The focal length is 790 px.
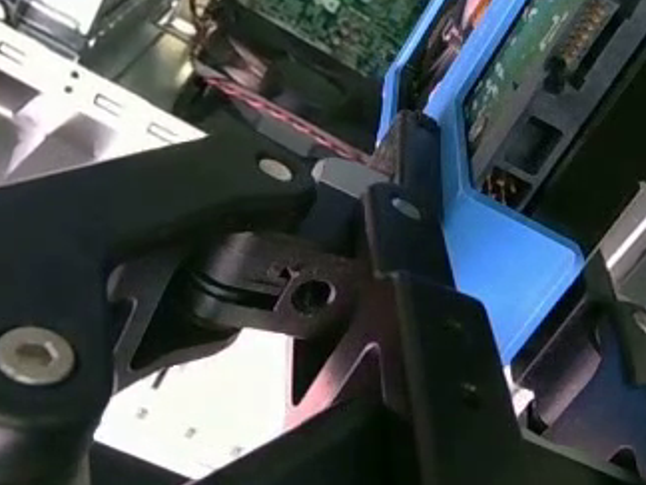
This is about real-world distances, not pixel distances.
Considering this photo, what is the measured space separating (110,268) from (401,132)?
0.077 meters

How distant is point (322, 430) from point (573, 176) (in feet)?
0.234

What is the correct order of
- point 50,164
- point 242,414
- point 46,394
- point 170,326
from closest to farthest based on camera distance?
point 46,394 → point 170,326 → point 50,164 → point 242,414

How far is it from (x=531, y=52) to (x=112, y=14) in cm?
25.0

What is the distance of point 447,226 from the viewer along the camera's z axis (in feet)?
0.420

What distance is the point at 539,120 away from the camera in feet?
0.421

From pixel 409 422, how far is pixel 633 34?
75 mm

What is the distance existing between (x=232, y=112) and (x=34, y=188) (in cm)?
24.3

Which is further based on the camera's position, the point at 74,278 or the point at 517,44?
the point at 517,44

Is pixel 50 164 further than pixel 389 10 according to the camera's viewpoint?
Yes

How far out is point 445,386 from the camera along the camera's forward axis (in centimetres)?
8.2

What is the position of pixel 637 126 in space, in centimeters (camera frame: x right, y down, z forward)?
(5.1, -1.9, 12.3)

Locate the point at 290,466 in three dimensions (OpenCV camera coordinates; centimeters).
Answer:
(-0.3, 2.1, 7.5)

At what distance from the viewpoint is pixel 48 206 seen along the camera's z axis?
0.291 ft

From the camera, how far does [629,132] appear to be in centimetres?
12.4

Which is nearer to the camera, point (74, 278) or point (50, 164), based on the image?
point (74, 278)

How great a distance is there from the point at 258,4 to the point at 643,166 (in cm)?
35.0

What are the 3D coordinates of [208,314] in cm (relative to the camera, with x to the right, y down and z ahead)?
(-1.5, 1.0, 10.8)

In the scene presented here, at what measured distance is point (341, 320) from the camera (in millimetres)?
114

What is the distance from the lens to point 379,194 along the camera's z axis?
0.119m

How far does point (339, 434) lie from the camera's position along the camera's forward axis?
0.265ft

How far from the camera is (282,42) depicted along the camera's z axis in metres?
0.385

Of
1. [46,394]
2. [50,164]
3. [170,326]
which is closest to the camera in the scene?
[46,394]
